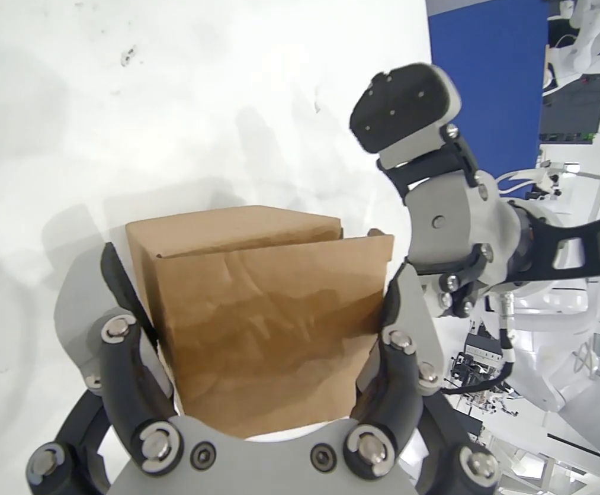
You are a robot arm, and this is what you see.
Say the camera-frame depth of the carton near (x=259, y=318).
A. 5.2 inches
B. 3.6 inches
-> B.
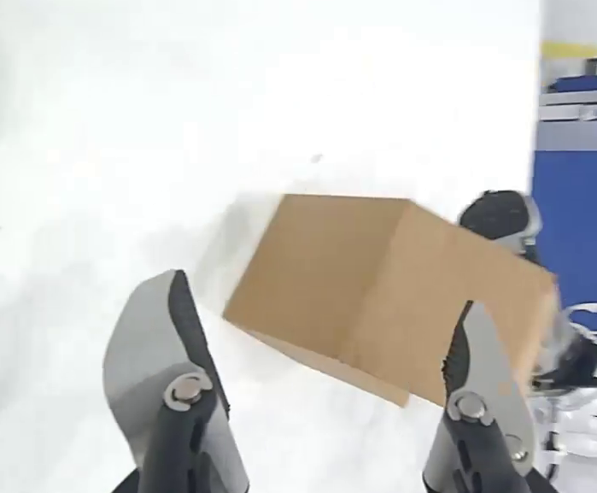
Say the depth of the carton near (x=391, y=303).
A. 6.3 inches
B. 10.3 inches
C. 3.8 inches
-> A.
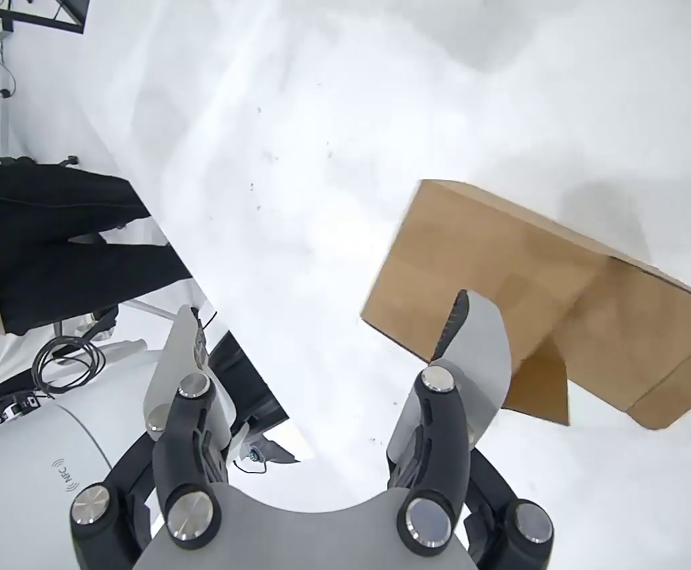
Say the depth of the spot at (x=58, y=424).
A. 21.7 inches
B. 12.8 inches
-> B.
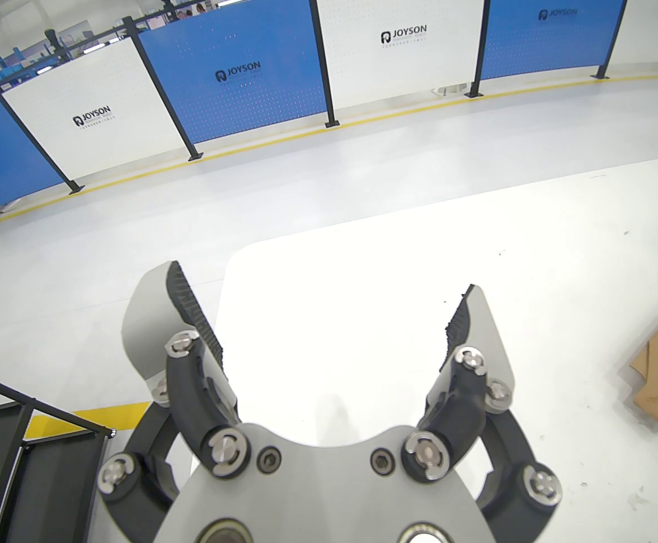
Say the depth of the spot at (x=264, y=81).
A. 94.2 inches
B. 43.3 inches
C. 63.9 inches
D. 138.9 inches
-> A.
